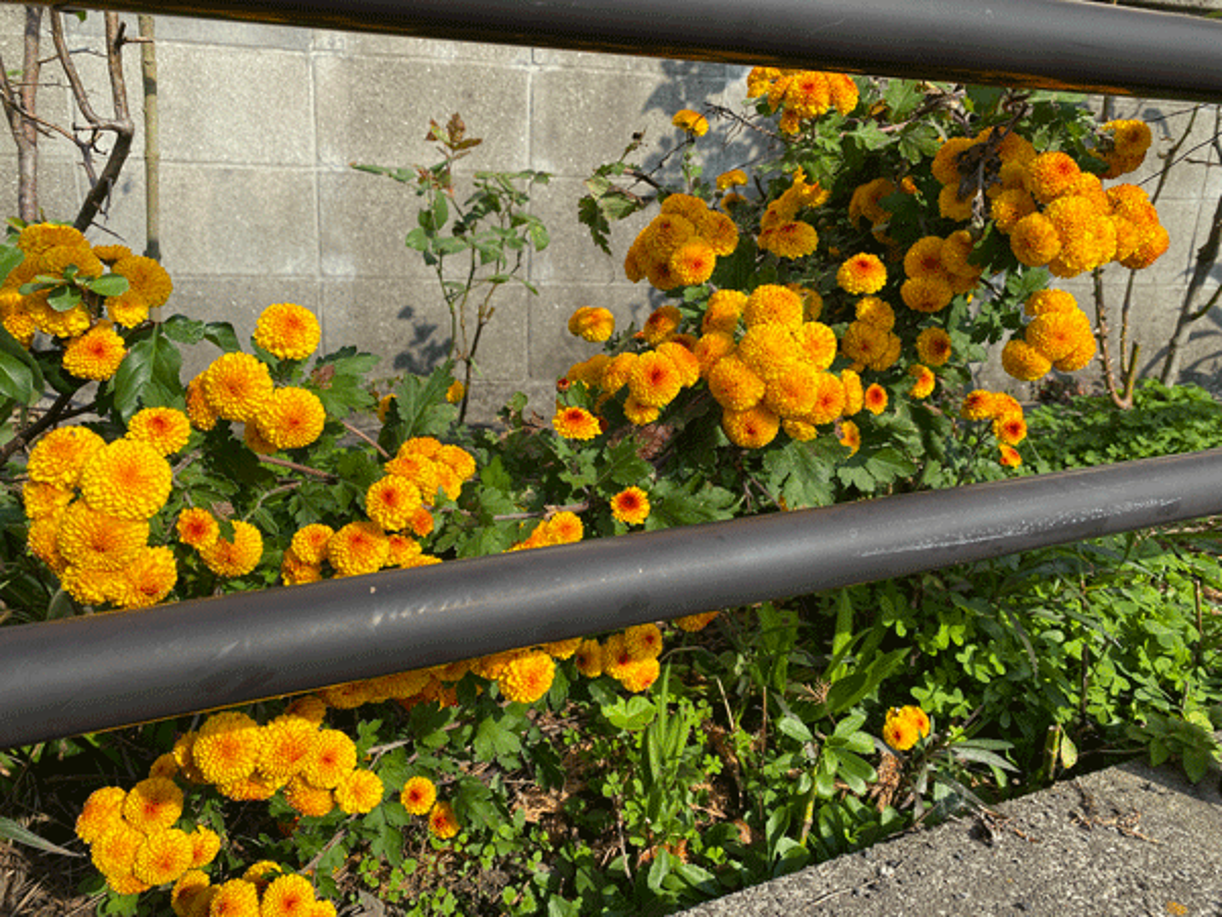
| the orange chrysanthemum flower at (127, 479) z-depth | 24.6in. |
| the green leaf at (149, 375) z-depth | 29.0in. |
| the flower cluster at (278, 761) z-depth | 28.3in. |
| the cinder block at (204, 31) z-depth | 61.5in. |
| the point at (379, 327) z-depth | 69.9in. |
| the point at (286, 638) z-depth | 16.3in. |
